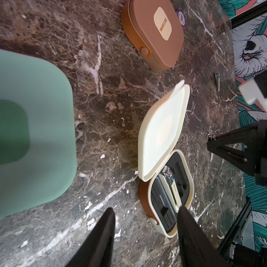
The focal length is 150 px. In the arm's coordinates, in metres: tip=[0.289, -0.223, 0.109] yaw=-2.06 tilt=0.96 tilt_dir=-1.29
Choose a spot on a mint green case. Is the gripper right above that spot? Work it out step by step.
Mint green case: at (4, 116)
Spot straight below the gripper: (82, 189)
Error right in the picture ≈ -0.068 m
Error up in the picture ≈ 0.060 m
Picture right, in the arm's axes = (cos(yaw), sin(yaw)) = (cos(-2.06), sin(-2.06)) = (-0.470, -0.883)
Picture up, in the arm's axes = (-sin(yaw), cos(yaw)) = (0.883, -0.470)
Move = error right × picture right + error up × picture up = -0.068 × (-0.470, -0.883) + 0.060 × (0.883, -0.470) = (0.085, 0.032) m
Target = tip + move = (0.289, -0.223) + (0.085, 0.032) = (0.374, -0.191) m
Length of the move = √(0.085² + 0.032²) = 0.091 m
Lined up (within 0.02 m)? 0.091 ≥ 0.02, so no
